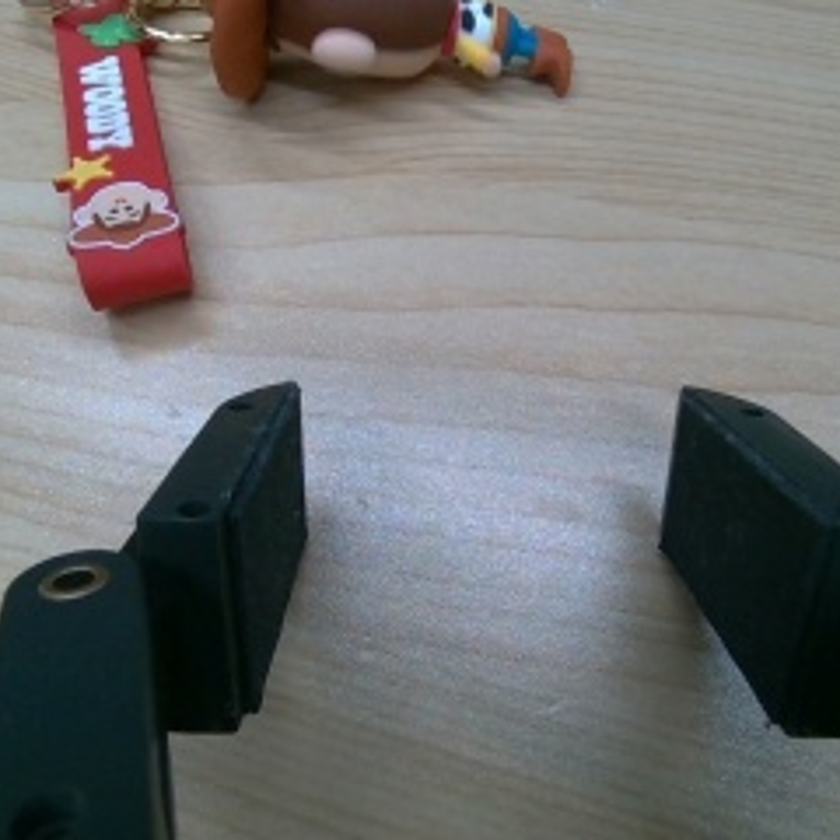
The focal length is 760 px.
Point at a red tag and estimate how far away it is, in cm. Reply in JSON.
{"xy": [124, 239], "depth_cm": 12.0}
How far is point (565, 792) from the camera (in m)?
0.095
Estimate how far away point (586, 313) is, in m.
0.130
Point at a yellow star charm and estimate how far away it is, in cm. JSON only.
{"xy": [89, 169], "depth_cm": 13.2}
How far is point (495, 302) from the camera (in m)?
0.130
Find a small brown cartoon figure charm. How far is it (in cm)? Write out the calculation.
Location: (383, 40)
Opposite edges: (211, 50), (568, 50)
Size in pixels = 568 - 211 = 357 px
Physical size: about 6.9 cm
Depth = focal length * physical size / size in pixels = 760 * 6.9 / 357 = 14.7 cm
